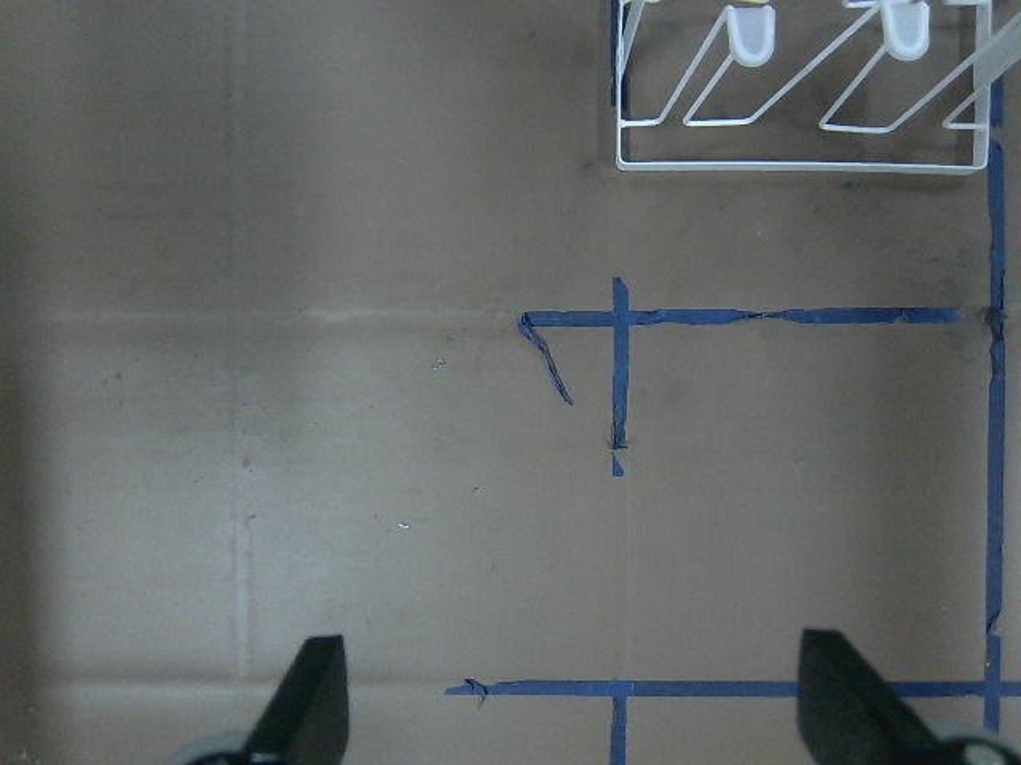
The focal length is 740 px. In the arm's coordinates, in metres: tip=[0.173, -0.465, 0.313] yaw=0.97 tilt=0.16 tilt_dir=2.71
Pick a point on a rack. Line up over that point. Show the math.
Rack: pixel (798, 120)
Spot straight below the gripper: (549, 495)
Gap right in the image ≈ 0.163 m
Gap up in the image ≈ 0.236 m
Image right, in the arm's axes = (cos(yaw), sin(yaw)) = (cos(0.97), sin(0.97)) = (0.565, 0.825)
Image up, in the arm's axes = (-sin(yaw), cos(yaw)) = (-0.825, 0.565)
Move = gap right × image right + gap up × image up = 0.163 × (0.565, 0.825) + 0.236 × (-0.825, 0.565) = (-0.103, 0.268) m
New position = tip + move = (0.173, -0.465) + (-0.103, 0.268) = (0.070, -0.197) m
Distance to move = √((-0.103)² + 0.268²) = 0.287 m
Lined up already (within 0.02 m)? 0.287 ≥ 0.02, so no
